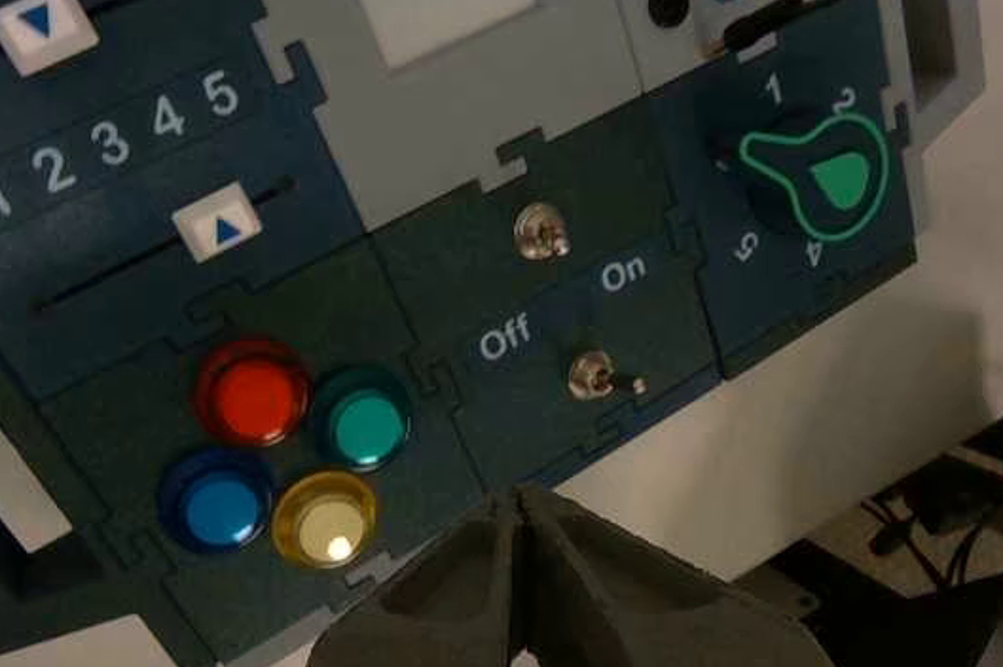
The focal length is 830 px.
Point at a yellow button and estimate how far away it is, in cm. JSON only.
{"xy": [328, 520], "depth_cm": 24.9}
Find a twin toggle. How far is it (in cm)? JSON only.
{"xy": [537, 232], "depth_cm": 25.2}
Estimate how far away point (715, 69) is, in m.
0.266
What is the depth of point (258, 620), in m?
0.257
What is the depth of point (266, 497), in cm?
24.0
